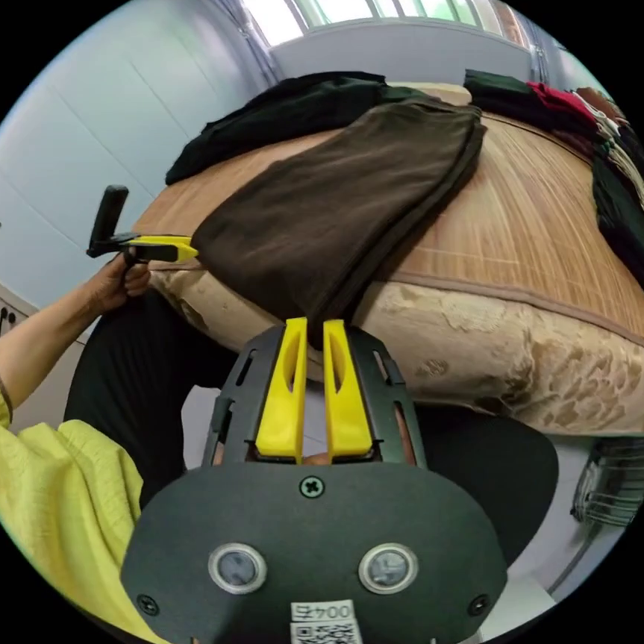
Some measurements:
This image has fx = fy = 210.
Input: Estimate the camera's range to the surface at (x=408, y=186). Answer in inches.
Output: 8.2 inches.
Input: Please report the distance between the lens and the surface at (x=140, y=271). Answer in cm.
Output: 24.3 centimetres.
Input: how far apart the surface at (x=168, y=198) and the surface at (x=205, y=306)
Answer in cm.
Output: 66.3 centimetres.
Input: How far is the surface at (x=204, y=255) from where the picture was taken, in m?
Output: 0.254 metres.
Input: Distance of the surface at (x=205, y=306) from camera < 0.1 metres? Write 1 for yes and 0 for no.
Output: 0
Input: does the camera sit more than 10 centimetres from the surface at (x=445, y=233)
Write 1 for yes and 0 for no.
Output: 1
